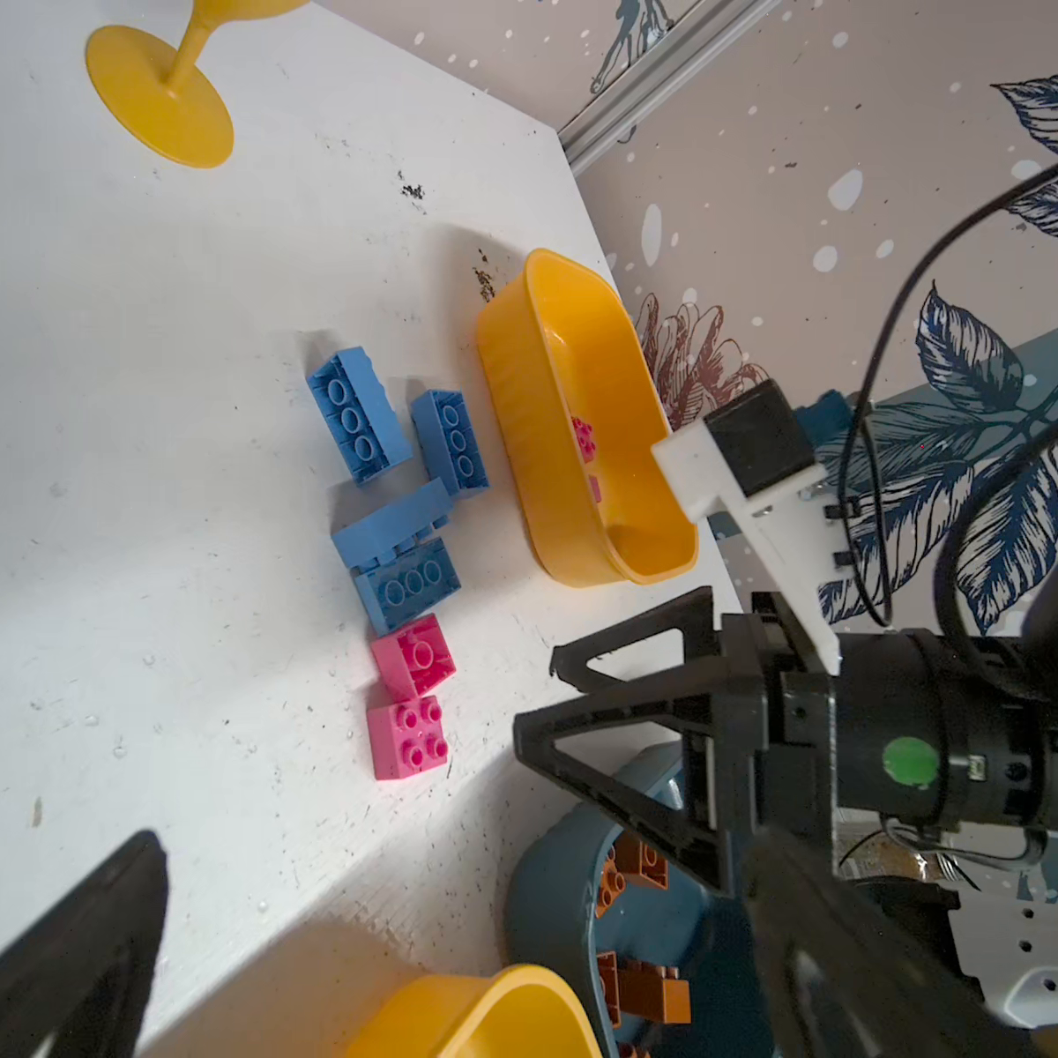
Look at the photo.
narrower than 0.09 m, the pink lego at pixel 414,659?
=> yes
Figure out whether the blue brick at pixel 344,383 or the smaller yellow tray at pixel 538,328 is nearer the camera.
=> Closer: the blue brick
how long is the blue brick at pixel 344,383
No need to be exact.
=> It's 0.06 m long.
